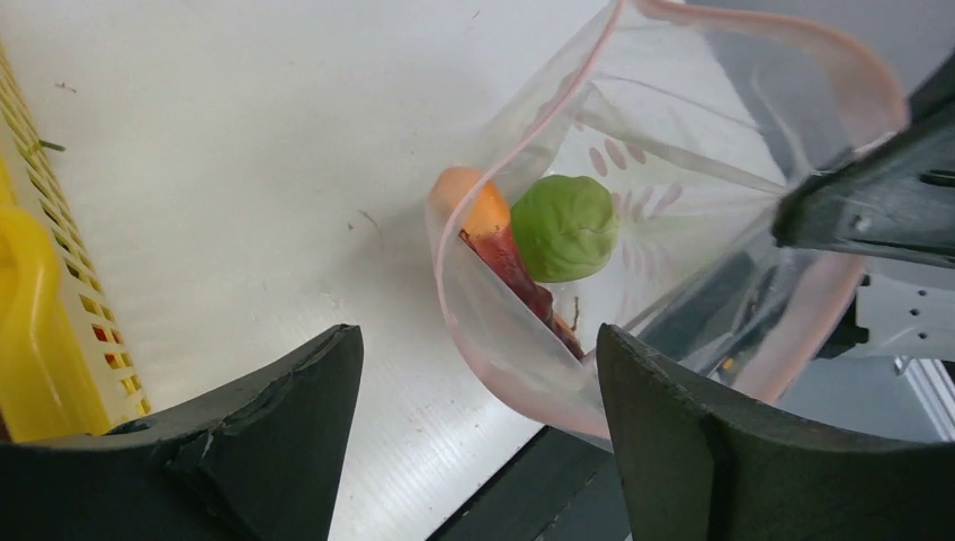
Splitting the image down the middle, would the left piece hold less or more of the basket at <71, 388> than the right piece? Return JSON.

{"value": "more"}

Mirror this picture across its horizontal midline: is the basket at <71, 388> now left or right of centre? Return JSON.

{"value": "left"}

